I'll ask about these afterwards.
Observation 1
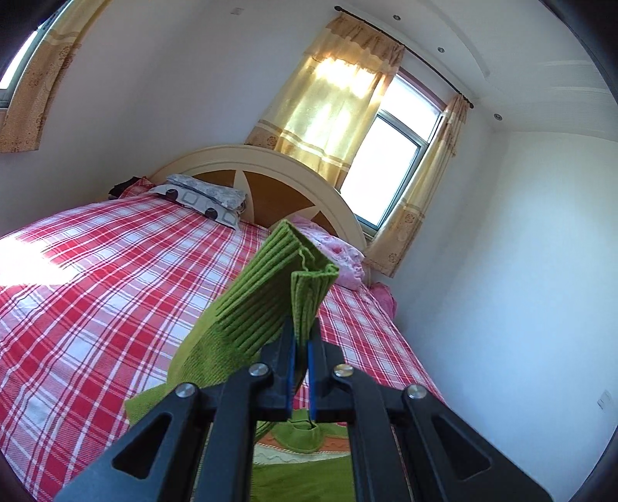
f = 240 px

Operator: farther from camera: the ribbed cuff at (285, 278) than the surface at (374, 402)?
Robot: Yes
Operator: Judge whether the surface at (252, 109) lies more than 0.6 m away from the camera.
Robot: Yes
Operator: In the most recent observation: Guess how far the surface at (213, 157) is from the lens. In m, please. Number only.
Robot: 1.47
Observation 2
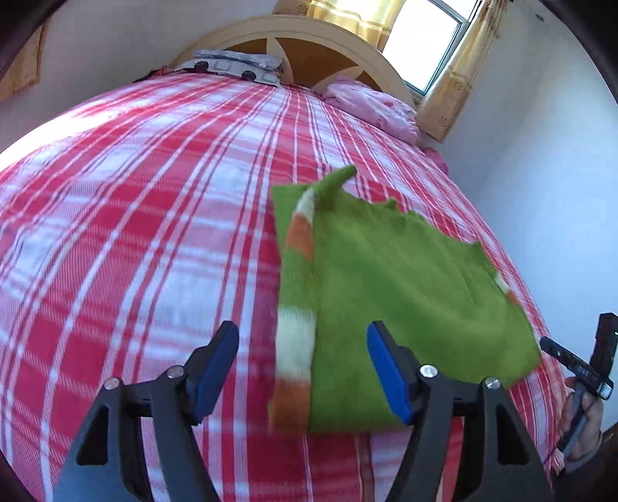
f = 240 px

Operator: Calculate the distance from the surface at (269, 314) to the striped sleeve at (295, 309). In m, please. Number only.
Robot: 0.03
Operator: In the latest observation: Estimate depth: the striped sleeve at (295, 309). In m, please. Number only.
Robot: 0.14
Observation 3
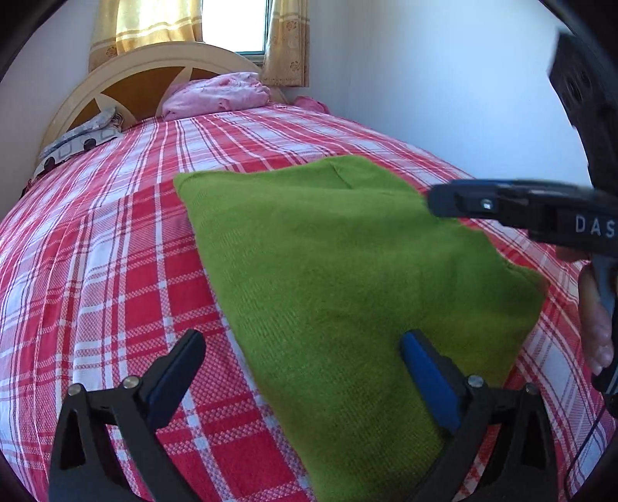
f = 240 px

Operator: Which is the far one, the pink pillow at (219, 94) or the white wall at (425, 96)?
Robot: white wall
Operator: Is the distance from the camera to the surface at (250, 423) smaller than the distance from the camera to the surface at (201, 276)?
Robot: Yes
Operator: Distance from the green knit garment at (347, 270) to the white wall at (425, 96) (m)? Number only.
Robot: 1.62
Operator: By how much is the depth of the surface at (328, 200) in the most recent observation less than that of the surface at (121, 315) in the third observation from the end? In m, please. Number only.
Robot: 0.19
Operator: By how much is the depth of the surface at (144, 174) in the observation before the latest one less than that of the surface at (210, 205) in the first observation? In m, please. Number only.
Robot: 1.07
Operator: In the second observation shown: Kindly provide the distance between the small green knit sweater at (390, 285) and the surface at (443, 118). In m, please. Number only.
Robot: 1.82
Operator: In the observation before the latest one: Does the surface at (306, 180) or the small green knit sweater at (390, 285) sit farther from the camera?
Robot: surface at (306, 180)
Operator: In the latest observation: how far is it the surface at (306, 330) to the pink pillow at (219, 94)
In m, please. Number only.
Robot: 1.24
